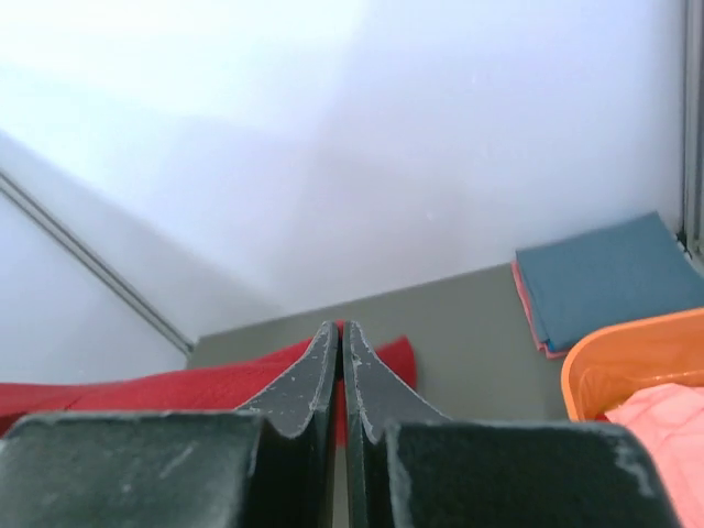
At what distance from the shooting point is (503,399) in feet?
2.216

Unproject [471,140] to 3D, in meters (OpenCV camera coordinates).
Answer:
(0.199, -0.212, 0.716)

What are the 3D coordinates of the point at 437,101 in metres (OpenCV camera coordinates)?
(0.135, -0.262, 0.679)

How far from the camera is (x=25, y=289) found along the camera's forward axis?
0.891 metres

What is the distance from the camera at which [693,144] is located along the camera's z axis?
2.110 ft

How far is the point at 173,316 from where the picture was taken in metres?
1.152

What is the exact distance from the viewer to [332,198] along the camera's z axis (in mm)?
829

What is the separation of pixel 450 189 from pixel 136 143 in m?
0.588

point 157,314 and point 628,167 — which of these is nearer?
point 628,167

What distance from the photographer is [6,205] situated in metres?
0.892

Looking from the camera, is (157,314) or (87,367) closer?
(87,367)

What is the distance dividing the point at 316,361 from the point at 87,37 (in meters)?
0.804

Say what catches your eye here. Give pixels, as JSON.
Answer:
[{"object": "red shirt", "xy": [166, 385]}]

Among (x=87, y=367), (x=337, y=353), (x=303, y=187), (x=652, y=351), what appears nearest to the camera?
(x=337, y=353)

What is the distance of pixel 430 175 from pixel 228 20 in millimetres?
406

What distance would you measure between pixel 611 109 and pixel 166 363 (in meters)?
1.150

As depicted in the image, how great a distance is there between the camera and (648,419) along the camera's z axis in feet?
1.691

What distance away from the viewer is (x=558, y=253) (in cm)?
75.7
